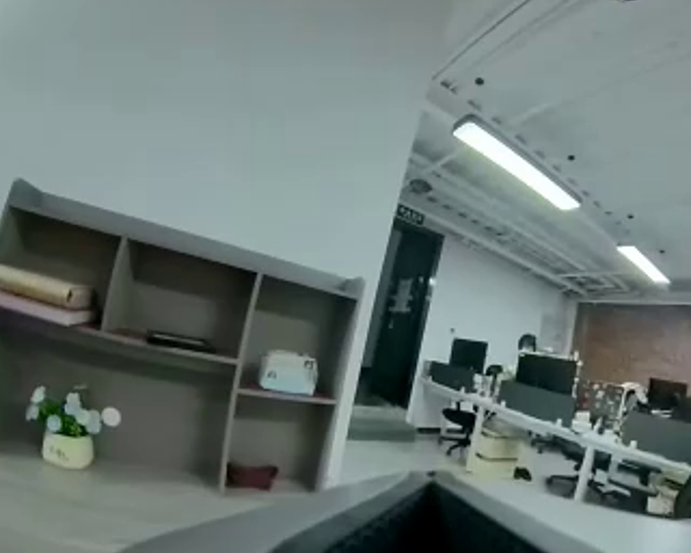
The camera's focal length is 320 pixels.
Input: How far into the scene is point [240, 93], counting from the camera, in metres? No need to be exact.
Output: Estimated at 0.8 metres.
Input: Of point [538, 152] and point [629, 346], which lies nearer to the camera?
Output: Point [538, 152], by the look of it.
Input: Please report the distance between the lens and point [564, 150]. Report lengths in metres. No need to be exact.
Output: Estimated at 2.0 metres.
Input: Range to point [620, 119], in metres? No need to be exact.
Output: It's roughly 1.5 metres from the lens.
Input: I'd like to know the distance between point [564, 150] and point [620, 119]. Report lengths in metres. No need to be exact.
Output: Just about 0.5 metres.
